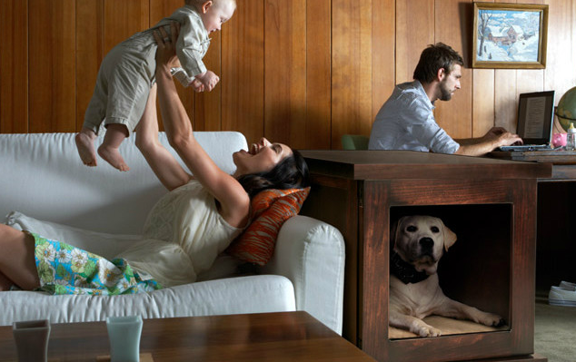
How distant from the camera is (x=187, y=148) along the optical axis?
2.20m

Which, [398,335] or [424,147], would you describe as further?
[424,147]

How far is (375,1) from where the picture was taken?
13.1ft

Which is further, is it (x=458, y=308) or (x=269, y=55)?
(x=269, y=55)

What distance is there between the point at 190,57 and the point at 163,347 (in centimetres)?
60

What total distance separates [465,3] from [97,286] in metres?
2.84

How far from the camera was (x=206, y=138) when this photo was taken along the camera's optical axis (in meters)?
2.81

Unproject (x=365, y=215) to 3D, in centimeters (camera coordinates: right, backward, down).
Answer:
(23, -223, 10)

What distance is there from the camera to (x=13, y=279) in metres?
2.10

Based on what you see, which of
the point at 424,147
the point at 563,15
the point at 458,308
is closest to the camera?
the point at 458,308

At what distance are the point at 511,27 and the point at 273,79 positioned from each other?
4.55ft

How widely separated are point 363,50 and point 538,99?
3.15 feet

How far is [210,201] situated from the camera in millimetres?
2369

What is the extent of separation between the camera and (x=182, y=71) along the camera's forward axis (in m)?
1.67

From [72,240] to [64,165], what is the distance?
303mm

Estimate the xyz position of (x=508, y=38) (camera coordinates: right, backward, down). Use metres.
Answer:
(1.23, -4.18, -0.80)

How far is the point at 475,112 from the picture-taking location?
4185mm

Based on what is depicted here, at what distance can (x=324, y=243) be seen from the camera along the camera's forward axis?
2181 millimetres

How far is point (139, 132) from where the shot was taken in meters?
2.09

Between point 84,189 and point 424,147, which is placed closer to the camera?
point 84,189

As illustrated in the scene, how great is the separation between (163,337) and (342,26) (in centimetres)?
272

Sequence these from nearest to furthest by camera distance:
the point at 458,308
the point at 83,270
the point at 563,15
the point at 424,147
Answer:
the point at 83,270
the point at 458,308
the point at 424,147
the point at 563,15

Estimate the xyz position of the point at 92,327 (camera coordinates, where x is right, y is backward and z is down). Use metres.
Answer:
(-0.41, -1.64, 0.31)
